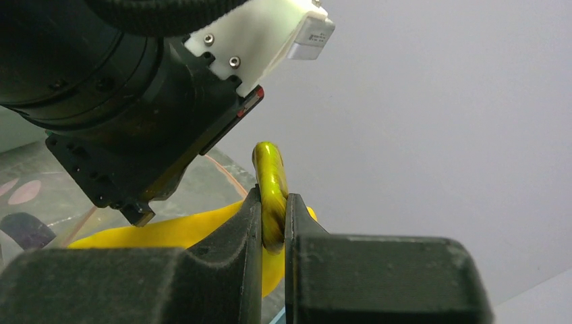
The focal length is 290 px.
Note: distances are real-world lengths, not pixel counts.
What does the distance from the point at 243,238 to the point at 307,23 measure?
11.6 centimetres

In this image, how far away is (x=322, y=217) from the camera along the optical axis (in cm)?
76.9

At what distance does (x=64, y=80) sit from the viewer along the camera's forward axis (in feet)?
0.295

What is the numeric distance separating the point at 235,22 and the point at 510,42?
585 millimetres

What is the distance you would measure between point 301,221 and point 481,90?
24.17 inches

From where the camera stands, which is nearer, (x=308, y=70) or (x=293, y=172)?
(x=308, y=70)

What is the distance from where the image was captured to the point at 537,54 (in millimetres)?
522

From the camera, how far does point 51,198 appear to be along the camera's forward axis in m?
0.427

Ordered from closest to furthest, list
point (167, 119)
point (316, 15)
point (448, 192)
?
point (167, 119) < point (316, 15) < point (448, 192)

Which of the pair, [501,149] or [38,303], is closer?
[38,303]

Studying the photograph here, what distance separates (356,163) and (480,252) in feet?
1.203

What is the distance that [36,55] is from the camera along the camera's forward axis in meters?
0.081

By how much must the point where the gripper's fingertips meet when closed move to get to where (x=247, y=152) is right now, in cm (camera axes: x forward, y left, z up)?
(59.8, 10.5, 4.0)

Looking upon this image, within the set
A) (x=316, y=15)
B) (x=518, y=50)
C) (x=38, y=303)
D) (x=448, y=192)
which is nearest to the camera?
(x=38, y=303)

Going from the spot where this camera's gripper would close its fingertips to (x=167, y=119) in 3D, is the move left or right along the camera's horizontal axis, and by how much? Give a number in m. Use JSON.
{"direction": "left", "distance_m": 0.050}

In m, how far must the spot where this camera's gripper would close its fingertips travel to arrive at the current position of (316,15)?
0.096

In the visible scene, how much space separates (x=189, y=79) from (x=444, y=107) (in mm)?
582

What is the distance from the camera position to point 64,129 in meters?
0.111

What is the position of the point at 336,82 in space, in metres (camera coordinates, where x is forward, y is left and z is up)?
(0.627, -0.098, 0.167)

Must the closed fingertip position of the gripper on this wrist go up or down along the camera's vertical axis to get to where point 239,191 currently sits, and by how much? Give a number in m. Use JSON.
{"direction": "down", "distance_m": 0.053}

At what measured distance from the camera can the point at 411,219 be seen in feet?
2.319

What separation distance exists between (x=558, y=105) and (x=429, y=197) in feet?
0.959

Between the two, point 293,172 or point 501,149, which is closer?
point 501,149

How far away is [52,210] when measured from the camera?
1.362 feet

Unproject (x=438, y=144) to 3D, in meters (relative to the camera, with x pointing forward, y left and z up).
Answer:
(0.623, -0.314, 0.035)

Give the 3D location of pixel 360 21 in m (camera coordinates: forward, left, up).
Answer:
(0.572, -0.136, 0.273)

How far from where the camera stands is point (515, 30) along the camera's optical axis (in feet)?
1.696
